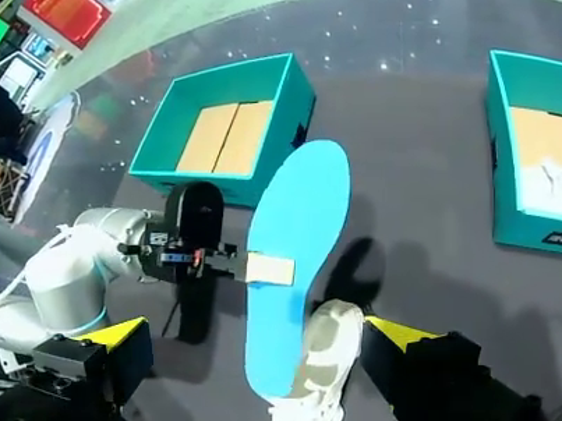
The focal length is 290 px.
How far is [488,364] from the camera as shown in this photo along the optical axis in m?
0.33

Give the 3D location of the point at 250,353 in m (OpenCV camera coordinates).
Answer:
(-0.029, 0.142, 0.269)

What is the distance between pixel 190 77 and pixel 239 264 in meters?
0.62

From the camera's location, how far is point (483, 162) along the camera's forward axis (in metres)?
0.45

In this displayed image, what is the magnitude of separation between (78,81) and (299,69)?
5.80 m

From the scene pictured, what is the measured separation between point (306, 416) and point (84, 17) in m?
7.86

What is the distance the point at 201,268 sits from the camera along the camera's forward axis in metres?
0.27

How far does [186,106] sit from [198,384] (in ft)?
2.35

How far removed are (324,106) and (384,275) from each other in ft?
1.30

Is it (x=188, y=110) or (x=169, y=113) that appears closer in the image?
(x=169, y=113)

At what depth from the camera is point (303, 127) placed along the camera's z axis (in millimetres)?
622

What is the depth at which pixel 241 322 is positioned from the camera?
53.4 cm

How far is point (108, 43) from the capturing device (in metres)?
4.41

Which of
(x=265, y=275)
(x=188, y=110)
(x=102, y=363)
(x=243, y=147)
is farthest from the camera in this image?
(x=188, y=110)

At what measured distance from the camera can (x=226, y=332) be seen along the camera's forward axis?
539 mm

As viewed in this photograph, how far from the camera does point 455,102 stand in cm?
50.6

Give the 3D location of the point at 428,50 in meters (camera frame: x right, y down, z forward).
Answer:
(0.385, -0.406, 0.608)

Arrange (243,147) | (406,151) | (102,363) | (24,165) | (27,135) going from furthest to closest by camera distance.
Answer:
(27,135) → (24,165) → (243,147) → (406,151) → (102,363)

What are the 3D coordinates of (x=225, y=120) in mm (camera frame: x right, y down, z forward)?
(-147, -243, 761)

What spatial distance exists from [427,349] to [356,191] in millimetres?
477

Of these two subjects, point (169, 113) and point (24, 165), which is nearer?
point (169, 113)

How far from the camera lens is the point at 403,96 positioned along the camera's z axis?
0.56 metres
